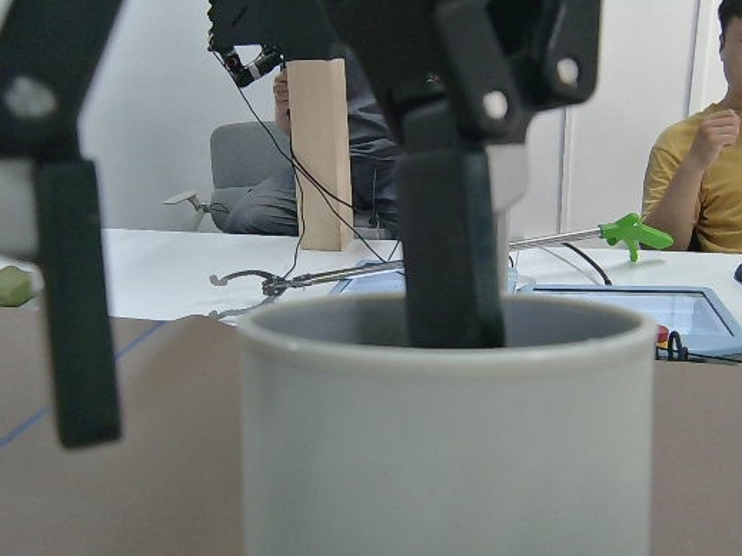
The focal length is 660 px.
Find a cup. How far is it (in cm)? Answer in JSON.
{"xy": [406, 468], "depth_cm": 11.2}
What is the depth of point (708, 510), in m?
0.479
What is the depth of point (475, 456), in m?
0.111
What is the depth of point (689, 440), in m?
0.561
